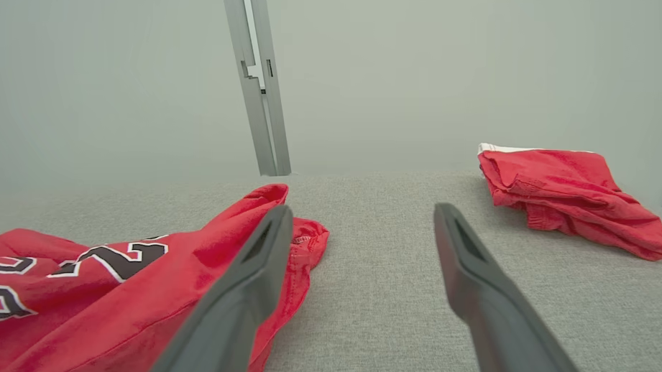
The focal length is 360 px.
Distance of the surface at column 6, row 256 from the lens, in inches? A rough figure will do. 11 in
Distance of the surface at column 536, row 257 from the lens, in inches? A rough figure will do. 12 in
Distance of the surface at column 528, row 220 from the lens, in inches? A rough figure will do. 14 in
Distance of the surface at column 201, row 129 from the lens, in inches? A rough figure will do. 33 in
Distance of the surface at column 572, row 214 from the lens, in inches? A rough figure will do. 12 in
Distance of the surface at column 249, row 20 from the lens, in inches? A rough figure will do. 29 in
